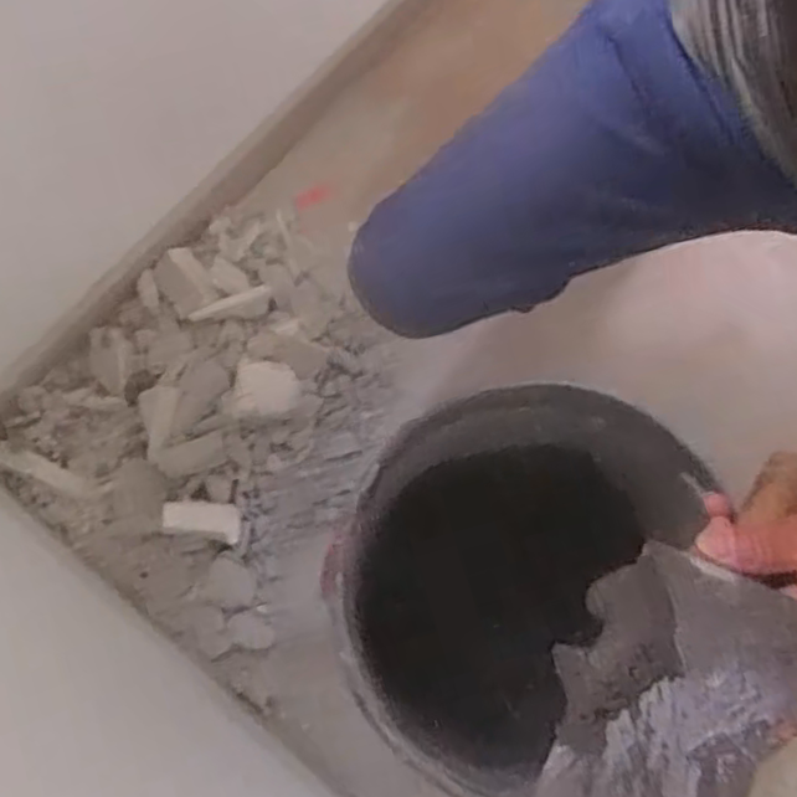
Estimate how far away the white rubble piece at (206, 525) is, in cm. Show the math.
Edge pixels: (161, 516), (242, 526)
Actual size: about 9.0 cm
Size in the image = sqrt((242 - 161)^2 + (526 - 516)^2) = 82 px
Focal length: about 830 px
Depth = focal length * actual size / size in the image = 830 * 9.0 / 82 = 91.1 cm
